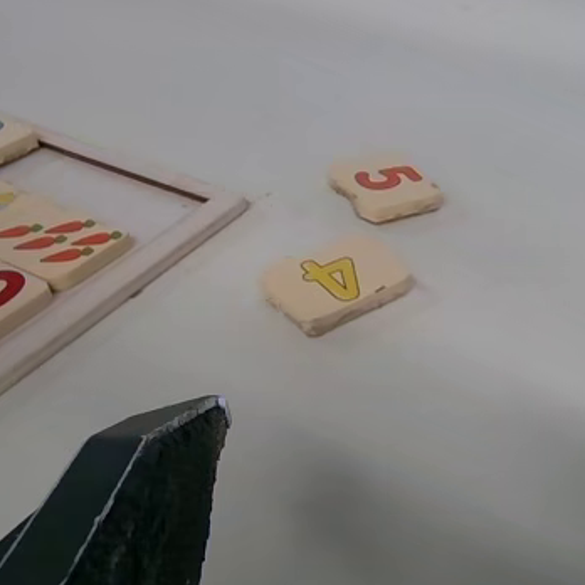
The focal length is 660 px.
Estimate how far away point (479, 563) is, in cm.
12.2
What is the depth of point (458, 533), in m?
0.127
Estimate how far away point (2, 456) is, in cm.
13.9
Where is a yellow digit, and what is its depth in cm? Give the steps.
Location: (343, 286)
Endpoints: (313, 282), (356, 278)
Apparent size = sqrt((356 - 313)^2 + (282 - 278)^2) = 43 px
True size ≈ 1.2 cm
Depth = focal length * true size / apparent size = 660 * 1.2 / 43 = 18.4 cm
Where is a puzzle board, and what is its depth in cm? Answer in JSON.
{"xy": [168, 210], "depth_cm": 20.6}
